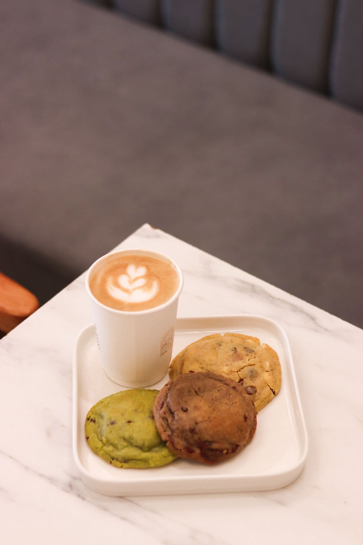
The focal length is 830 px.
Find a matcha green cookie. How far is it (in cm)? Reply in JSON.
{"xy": [126, 430], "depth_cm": 69.0}
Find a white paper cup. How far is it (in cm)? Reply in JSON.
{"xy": [135, 333], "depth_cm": 70.4}
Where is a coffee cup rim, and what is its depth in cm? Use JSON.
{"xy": [138, 252], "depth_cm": 75.6}
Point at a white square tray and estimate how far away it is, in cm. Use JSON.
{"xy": [184, 474], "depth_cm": 68.5}
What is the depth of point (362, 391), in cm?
77.7
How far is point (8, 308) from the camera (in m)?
0.848
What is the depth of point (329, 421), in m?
0.750
